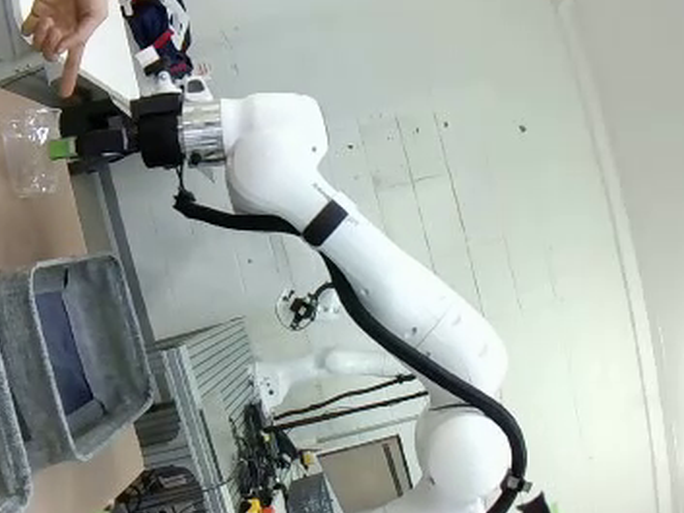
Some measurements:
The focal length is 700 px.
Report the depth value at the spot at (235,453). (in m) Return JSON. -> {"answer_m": 2.22}
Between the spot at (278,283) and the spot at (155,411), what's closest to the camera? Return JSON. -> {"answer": "spot at (155,411)"}
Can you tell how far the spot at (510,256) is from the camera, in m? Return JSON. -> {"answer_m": 3.47}
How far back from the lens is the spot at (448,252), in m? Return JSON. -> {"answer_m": 3.46}
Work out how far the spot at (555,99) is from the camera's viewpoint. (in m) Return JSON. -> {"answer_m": 3.45}
